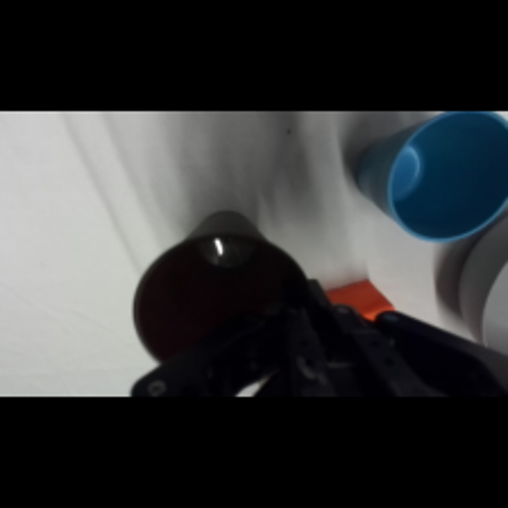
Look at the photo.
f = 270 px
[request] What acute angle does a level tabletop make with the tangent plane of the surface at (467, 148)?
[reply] 81°.
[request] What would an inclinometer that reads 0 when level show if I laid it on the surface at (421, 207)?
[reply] 79°.
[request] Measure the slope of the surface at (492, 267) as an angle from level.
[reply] 76°.
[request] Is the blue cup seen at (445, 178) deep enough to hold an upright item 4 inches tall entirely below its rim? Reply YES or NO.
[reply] NO.
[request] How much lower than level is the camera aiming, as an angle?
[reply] 72°.
